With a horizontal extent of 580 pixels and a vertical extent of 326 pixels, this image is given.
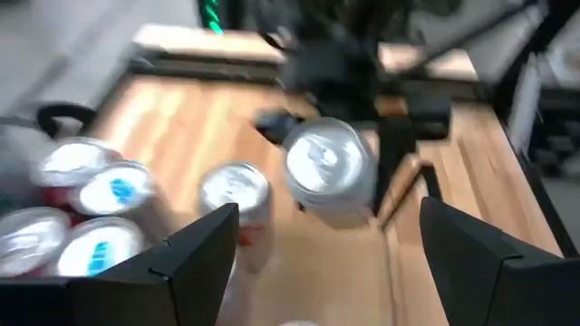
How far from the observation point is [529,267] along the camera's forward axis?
61mm

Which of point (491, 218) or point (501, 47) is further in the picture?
point (501, 47)

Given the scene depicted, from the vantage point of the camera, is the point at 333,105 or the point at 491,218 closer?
the point at 333,105

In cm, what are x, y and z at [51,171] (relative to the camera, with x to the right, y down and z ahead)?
(-20.6, 0.5, 24.9)

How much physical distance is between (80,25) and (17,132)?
1.24 metres

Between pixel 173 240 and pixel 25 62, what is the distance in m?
2.83

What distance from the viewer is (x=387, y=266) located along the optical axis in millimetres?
333

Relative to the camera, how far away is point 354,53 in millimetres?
230

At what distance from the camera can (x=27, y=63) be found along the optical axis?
6.752 ft

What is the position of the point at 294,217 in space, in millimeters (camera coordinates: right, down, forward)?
(4, 74, 417)

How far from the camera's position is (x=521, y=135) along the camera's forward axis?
51.1cm

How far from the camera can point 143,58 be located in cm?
60.0

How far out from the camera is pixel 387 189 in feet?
0.82

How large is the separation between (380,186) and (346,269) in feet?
0.43

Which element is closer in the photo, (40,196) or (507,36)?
(40,196)

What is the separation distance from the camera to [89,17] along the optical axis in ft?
8.17

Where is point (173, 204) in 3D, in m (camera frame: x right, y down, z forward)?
(-0.171, 0.056, 0.423)

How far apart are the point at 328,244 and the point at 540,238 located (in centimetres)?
31.0

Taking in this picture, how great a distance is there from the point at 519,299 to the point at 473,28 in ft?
1.72

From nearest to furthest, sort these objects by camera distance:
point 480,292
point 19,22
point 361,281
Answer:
point 480,292 < point 361,281 < point 19,22

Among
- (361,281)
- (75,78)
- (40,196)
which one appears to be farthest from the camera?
(75,78)

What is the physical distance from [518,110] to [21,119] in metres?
2.35

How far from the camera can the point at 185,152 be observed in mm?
484
